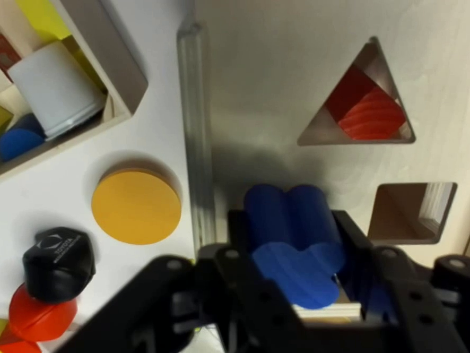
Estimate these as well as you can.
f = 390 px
> How wide should I open the fingers to get around the orange disc?
2.8 in.
> When you look at this picture and think about how far things are from the camera, which would you say is nearer, the low wooden tray or the orange disc?
The low wooden tray.
